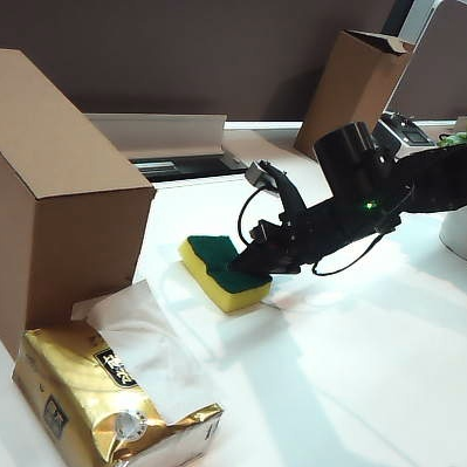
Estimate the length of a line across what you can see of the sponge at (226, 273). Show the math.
Physical size ≈ 11.3 cm
Edge pixels: (189, 236), (255, 302)
Size in pixels = √((255 - 189)² + (302 - 236)²) = 93 px
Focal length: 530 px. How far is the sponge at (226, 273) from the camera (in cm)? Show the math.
Distance = focal length · physical size / size in pixels = 530 · 11.3 / 93 = 64.4 cm
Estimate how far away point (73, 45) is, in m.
0.69
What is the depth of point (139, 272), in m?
0.60
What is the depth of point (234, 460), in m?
0.45
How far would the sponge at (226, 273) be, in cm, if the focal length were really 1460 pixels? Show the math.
Distance = focal length · physical size / size in pixels = 1460 · 11.3 / 93 = 177.4 cm
